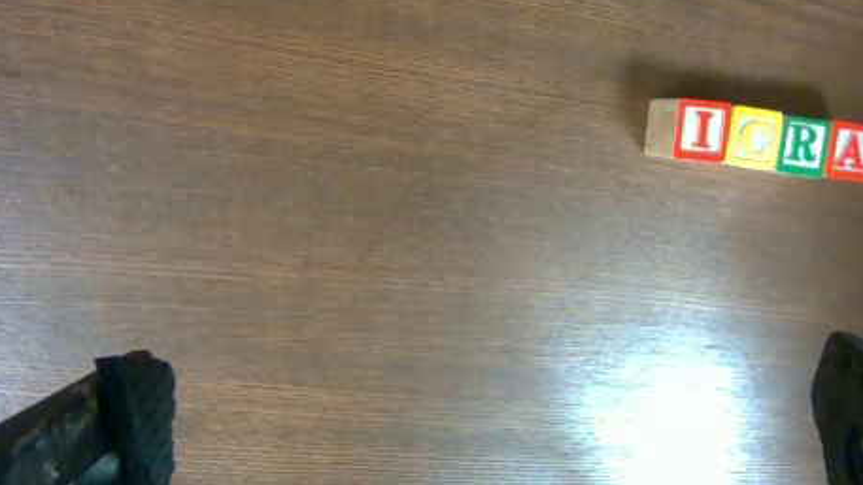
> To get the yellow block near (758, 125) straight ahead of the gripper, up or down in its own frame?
Down
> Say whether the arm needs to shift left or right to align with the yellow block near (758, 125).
Right
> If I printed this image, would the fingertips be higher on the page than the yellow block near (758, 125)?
No
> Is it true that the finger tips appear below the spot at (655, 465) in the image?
No
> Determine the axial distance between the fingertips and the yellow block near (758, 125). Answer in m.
0.218 metres
